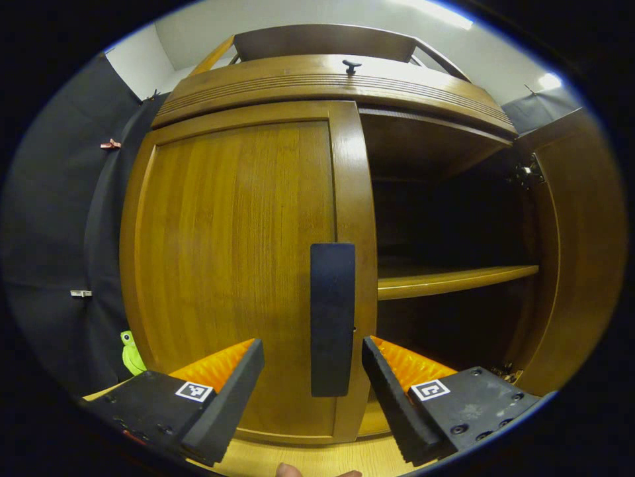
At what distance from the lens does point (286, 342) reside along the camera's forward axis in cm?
18.0

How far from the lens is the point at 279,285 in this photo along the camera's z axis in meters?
0.18

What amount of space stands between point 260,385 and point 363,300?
0.523 ft

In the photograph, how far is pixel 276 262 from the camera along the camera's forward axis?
7.27 inches

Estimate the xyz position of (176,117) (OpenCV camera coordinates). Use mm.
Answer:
(-181, -180, 185)

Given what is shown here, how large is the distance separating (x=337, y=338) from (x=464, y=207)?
16.54 inches

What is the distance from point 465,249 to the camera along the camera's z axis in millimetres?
383

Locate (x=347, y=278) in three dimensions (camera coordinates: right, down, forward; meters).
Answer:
(0.022, 0.033, 0.152)

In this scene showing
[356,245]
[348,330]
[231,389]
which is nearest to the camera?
[231,389]

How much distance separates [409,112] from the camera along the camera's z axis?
0.20 meters

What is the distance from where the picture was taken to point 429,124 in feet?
0.68

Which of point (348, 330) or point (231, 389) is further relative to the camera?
point (348, 330)

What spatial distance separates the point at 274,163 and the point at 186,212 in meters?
0.10

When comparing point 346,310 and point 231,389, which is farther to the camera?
point 346,310

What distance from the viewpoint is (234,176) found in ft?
0.61

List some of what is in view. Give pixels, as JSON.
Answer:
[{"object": "green toy", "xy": [130, 354]}]

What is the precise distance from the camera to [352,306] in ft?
0.49

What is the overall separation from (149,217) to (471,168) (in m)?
0.54
